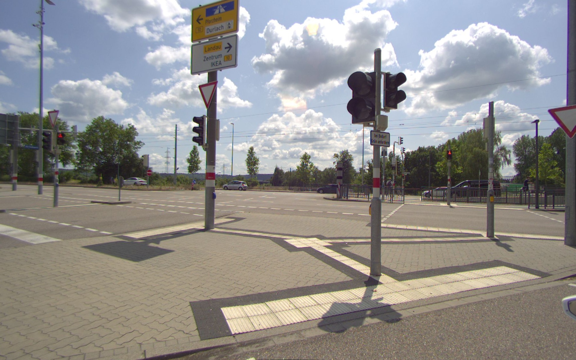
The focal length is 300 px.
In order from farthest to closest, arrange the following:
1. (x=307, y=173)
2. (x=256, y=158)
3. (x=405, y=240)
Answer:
(x=256, y=158), (x=307, y=173), (x=405, y=240)

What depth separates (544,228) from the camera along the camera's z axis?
915cm

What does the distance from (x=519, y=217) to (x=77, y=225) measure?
610 inches

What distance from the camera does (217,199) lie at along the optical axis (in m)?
17.5

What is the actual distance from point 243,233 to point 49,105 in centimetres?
1145

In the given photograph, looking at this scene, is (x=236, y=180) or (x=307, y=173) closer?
(x=236, y=180)

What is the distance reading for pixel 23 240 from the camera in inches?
253

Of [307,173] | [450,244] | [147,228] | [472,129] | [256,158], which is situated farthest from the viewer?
[472,129]

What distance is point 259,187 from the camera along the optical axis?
183 feet

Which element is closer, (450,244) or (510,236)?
(450,244)

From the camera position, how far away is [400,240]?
282 inches

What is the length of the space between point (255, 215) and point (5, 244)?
6.61m

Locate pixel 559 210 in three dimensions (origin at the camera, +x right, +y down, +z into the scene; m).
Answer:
(13.26, 1.33, 14.53)

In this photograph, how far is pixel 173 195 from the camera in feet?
67.1

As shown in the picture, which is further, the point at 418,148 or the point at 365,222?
the point at 418,148

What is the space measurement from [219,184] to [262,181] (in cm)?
956

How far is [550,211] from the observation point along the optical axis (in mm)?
13881

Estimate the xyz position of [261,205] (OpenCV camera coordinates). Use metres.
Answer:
(-1.45, 1.11, 14.90)

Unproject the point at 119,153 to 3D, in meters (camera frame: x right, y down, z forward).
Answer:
(-37.77, -6.22, 65.54)

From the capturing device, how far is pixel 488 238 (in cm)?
752

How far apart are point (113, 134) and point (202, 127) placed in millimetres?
66181

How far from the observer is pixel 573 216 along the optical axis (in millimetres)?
11988

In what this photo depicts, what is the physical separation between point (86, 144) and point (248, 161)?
131 feet
